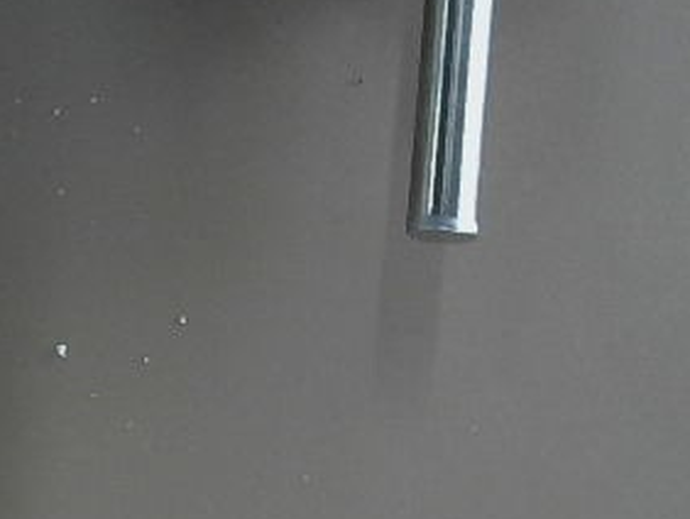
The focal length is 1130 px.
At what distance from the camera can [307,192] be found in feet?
1.14

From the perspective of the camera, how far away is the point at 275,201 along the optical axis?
0.35 metres

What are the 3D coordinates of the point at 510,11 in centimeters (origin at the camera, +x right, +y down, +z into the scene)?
(5.0, -7.6, 35.9)

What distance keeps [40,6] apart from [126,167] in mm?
53

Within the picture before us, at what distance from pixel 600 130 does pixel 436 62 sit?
8.1cm

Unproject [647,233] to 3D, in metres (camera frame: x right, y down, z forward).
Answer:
(0.095, -0.008, 0.361)

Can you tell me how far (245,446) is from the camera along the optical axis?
343 millimetres

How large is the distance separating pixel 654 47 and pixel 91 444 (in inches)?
8.37

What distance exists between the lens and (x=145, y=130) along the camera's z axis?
13.53 inches

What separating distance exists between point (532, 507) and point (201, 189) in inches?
5.61

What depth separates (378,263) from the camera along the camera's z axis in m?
0.35

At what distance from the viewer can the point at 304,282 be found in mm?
347

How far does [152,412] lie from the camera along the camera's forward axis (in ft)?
1.11

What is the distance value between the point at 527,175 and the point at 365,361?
0.08 m

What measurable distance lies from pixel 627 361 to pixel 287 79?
0.450ft

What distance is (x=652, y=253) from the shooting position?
360mm

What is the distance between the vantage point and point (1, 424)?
33.5cm

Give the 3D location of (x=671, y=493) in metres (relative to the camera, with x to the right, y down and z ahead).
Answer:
(0.104, 0.074, 0.358)
